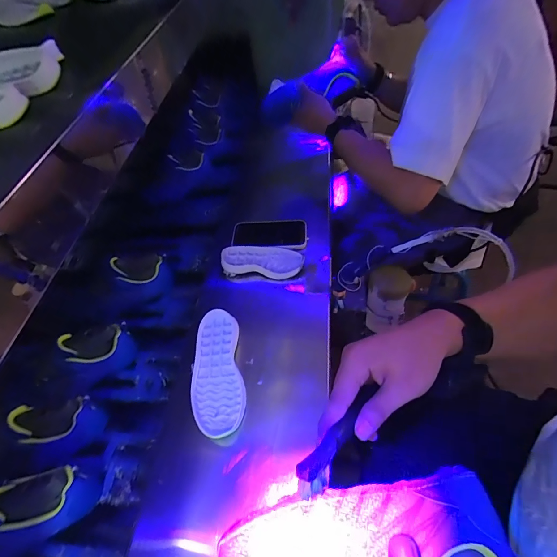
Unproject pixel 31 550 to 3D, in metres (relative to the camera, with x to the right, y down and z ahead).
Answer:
(-0.337, 0.371, 0.464)

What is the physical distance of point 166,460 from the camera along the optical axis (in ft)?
1.768

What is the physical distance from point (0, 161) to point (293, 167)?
62.1 centimetres

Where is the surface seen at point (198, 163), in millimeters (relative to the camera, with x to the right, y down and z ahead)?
(-217, -313, 924)

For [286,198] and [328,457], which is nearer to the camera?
[328,457]

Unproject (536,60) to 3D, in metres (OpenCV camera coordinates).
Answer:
(0.409, -0.346, 0.539)

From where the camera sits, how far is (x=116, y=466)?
0.515 meters

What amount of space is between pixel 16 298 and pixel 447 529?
0.908 m

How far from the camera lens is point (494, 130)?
57.6 cm

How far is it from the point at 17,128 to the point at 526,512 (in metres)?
0.752

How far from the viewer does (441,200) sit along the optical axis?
743 millimetres

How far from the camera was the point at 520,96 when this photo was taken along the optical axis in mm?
556

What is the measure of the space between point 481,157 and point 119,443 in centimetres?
77.6

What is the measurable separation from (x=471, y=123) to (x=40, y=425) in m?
0.810

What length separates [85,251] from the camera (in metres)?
0.854

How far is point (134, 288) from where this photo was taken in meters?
0.681

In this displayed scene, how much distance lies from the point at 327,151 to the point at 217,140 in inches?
13.11

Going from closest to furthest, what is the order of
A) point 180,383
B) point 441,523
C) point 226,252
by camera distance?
point 441,523 → point 180,383 → point 226,252

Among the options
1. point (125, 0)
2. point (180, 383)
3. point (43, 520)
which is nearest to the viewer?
point (43, 520)

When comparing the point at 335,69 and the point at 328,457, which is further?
the point at 335,69

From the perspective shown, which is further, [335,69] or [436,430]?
[335,69]

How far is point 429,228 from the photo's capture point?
0.836 m

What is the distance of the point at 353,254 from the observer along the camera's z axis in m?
0.900
